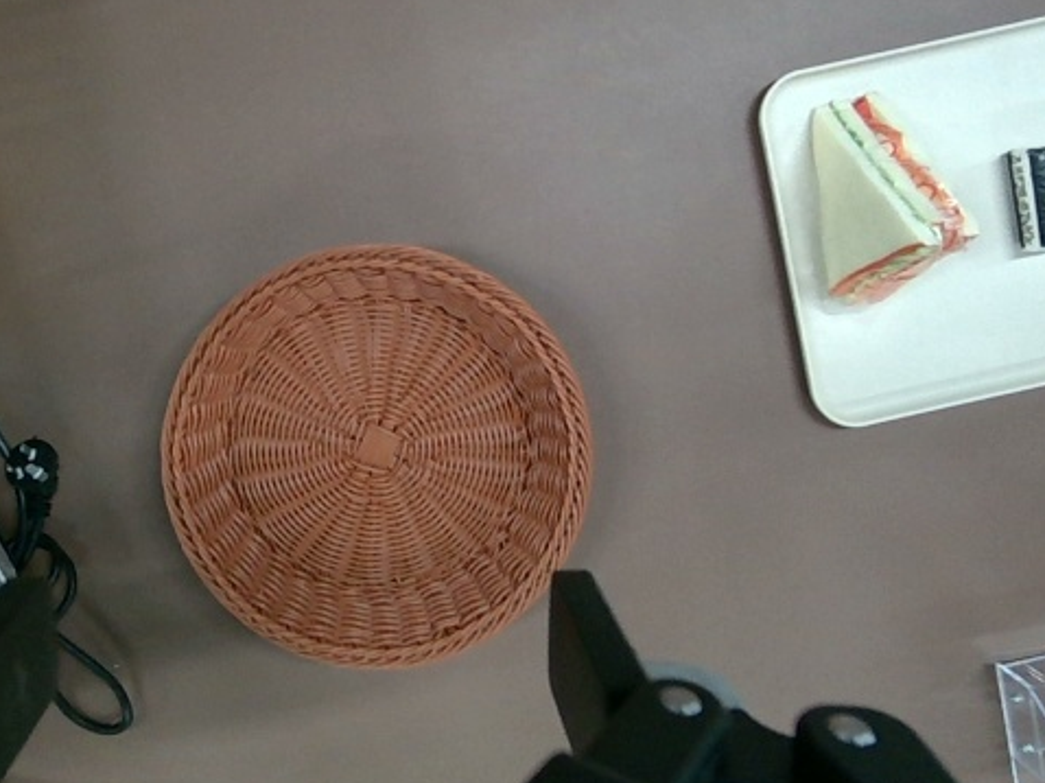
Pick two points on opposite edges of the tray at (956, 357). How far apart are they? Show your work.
Actual span ≈ 26.6 cm
Edges: (924, 44), (1001, 395)
Span in pixels = √((1001 - 924)² + (395 - 44)²) = 359 px
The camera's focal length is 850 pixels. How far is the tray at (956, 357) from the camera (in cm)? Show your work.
Distance = focal length × actual span / span in pixels = 850 × 26.6 / 359 = 63.0 cm
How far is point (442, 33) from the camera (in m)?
0.61
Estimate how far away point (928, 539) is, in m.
0.64
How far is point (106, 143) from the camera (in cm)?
61.4
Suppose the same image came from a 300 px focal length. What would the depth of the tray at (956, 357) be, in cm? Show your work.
Distance = focal length × actual span / span in pixels = 300 × 26.6 / 359 = 22.2 cm
